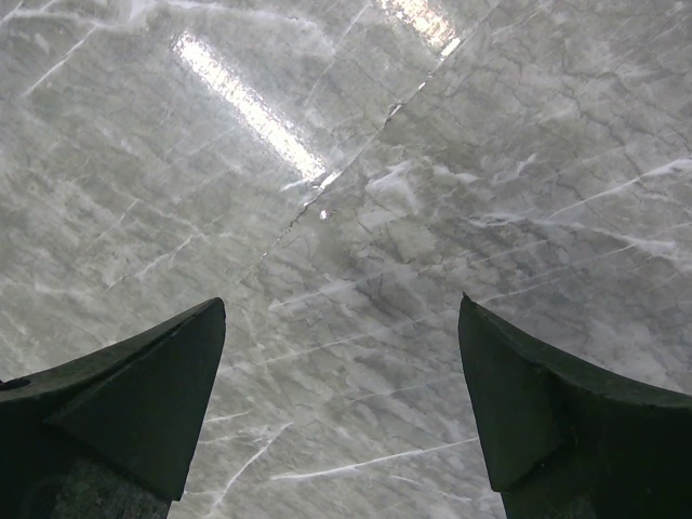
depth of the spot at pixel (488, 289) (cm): 19.4
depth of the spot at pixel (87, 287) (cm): 24.6
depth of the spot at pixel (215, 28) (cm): 18.2
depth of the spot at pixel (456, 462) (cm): 23.1
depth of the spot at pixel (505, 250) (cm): 18.7
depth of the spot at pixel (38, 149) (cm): 22.2
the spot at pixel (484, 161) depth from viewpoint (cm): 17.7
